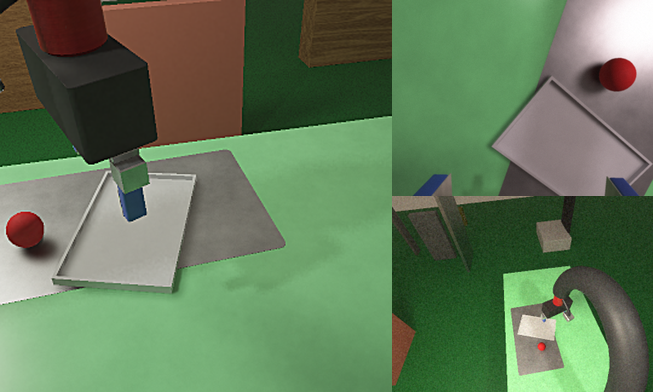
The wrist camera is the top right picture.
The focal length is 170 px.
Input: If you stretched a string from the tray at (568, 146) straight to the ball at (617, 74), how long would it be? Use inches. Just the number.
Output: 4.8
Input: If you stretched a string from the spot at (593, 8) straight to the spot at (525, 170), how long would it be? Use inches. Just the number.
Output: 9.8
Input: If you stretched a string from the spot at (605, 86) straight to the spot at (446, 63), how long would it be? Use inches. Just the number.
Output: 8.3
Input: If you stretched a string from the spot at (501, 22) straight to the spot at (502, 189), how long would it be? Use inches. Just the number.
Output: 9.7
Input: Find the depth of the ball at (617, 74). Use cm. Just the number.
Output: 19.1
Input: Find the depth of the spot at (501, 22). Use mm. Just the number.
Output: 221
